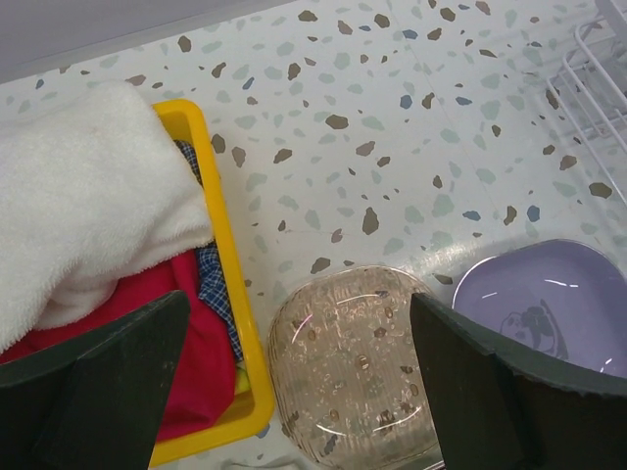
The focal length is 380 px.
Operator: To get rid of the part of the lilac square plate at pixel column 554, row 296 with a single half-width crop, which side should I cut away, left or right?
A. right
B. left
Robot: A. right
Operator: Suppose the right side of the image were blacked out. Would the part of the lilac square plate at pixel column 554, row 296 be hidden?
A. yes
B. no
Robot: A. yes
